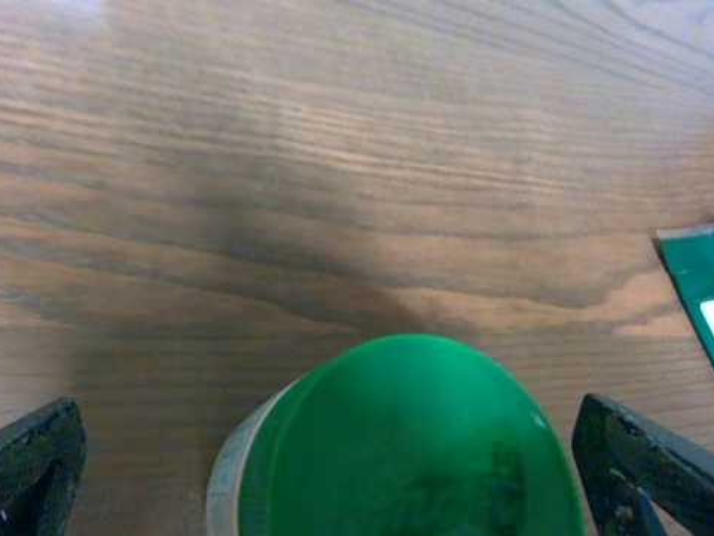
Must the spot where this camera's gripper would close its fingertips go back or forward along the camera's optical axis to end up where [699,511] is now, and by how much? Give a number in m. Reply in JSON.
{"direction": "back", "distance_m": 0.026}

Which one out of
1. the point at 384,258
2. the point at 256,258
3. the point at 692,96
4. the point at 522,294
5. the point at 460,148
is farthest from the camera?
the point at 692,96

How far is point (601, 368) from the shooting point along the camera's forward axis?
0.766ft

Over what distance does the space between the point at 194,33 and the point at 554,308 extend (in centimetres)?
21.7

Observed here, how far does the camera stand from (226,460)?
0.143 meters

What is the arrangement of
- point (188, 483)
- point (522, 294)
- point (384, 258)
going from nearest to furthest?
point (188, 483) < point (384, 258) < point (522, 294)

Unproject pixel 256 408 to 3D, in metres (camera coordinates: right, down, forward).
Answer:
(-0.035, 0.049, 0.165)

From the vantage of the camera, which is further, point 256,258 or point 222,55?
point 222,55

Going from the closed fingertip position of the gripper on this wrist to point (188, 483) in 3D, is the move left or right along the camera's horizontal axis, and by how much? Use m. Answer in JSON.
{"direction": "left", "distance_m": 0.046}

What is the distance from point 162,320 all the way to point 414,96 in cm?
18.1

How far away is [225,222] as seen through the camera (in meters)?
0.189

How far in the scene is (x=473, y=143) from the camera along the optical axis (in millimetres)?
267

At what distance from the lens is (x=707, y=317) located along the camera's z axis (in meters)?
0.268

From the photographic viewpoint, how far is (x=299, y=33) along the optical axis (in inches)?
9.95

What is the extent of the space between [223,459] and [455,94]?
0.229 meters

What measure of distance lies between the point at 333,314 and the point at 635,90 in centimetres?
30.7

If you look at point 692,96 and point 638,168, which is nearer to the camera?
point 638,168

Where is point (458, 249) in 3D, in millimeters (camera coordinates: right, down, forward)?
(47, -9, 231)

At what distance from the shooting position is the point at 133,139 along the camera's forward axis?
0.189 m

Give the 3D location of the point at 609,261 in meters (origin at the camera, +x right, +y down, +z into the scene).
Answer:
(0.134, -0.004, 0.268)

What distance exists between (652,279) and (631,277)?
0.015 metres

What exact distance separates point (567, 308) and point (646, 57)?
0.265 metres

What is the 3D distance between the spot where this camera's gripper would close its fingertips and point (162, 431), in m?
0.080

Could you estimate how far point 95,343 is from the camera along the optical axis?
15.3 centimetres

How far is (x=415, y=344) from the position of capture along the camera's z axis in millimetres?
97

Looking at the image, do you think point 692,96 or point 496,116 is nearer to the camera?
point 496,116

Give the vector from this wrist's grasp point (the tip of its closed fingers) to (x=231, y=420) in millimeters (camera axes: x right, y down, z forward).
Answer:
(-35, 17, 65)
